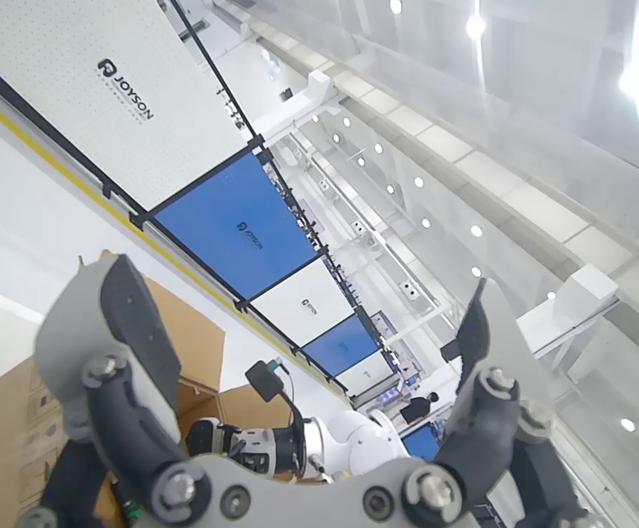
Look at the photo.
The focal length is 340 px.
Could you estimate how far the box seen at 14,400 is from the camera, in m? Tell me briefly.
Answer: The range from the camera to the box seen at 14,400 is 0.351 m.
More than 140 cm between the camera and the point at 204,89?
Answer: yes
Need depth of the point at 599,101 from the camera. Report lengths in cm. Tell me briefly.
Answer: The depth of the point at 599,101 is 423.5 cm.
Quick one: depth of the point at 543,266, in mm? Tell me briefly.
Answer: The depth of the point at 543,266 is 5547 mm.
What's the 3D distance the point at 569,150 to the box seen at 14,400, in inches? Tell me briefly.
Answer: The 3D distance between the point at 569,150 and the box seen at 14,400 comes to 250.9 in.
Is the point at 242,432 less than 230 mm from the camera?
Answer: no
